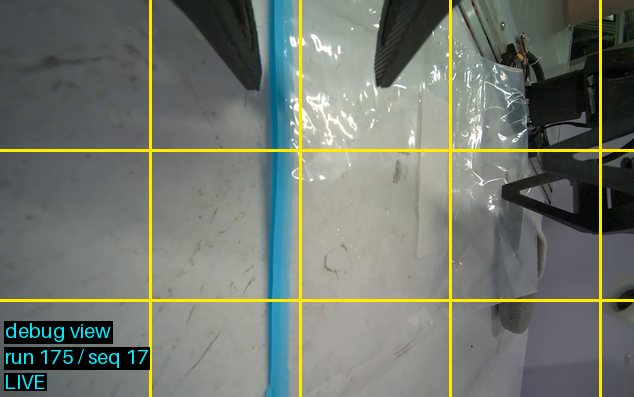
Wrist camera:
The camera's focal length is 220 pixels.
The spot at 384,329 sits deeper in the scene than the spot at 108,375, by 9.3 cm.
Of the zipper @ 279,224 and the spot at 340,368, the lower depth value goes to the zipper @ 279,224.
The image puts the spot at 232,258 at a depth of 10.8 cm.
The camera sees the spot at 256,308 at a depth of 11.6 cm.
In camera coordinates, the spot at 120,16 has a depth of 8.3 cm.
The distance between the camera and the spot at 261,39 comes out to 11.4 cm.
